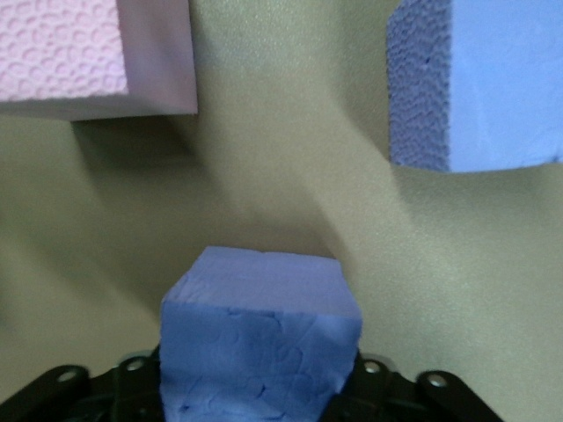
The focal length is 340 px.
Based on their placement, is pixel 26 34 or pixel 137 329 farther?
pixel 137 329

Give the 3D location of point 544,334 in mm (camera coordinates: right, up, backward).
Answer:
(126, -58, -164)

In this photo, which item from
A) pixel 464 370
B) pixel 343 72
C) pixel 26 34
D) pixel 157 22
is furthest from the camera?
pixel 464 370

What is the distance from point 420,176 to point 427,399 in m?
0.090

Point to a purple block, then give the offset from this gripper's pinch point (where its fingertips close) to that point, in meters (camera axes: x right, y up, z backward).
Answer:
(261, 334), offset (0.004, 0.026, 0.062)

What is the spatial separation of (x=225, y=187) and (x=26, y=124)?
95mm

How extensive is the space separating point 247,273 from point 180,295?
3.1 centimetres

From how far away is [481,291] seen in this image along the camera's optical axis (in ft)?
0.527

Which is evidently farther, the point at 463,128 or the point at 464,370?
the point at 464,370

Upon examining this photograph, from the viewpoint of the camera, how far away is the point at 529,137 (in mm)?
90

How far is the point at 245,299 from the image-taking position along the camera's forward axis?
0.107 metres

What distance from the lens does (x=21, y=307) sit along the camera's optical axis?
0.562 feet

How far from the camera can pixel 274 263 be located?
0.145m

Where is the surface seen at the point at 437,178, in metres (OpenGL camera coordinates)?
(0.068, 0.016, -0.151)

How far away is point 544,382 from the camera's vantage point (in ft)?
0.553

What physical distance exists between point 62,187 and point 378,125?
148 millimetres

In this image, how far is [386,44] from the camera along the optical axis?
14.1 cm

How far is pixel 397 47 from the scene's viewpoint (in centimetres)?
12.9
